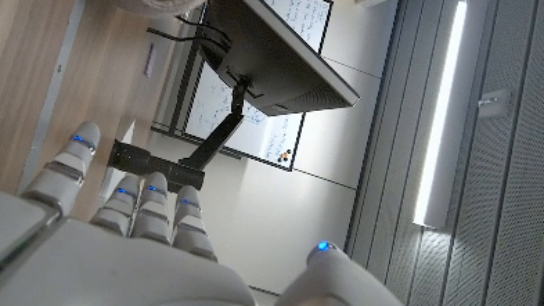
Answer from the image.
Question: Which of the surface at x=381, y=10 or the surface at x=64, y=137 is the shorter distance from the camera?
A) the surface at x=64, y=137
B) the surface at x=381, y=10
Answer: A

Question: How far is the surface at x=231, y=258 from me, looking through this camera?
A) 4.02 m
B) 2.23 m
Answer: B

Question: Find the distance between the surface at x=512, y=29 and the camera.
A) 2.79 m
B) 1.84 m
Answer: B

